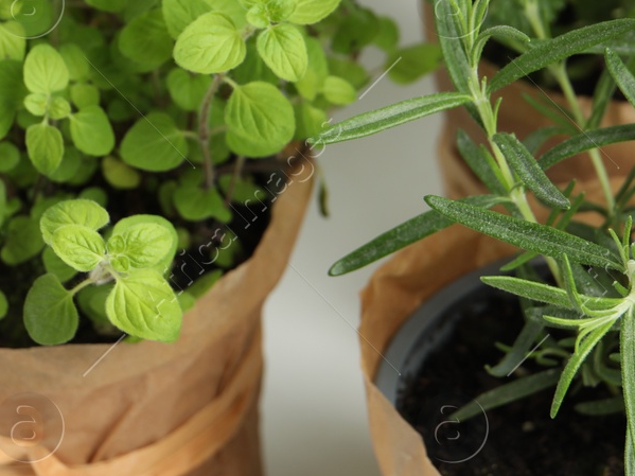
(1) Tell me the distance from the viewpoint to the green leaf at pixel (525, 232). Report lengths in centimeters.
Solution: 42.8 cm
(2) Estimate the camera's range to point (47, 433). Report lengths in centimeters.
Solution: 48.2 cm
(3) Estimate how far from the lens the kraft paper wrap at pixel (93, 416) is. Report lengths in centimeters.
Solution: 48.4 cm
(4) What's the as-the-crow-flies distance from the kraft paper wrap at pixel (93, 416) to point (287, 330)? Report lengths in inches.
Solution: 5.4 in
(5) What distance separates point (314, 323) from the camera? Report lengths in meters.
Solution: 0.615 m
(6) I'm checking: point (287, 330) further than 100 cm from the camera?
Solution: No
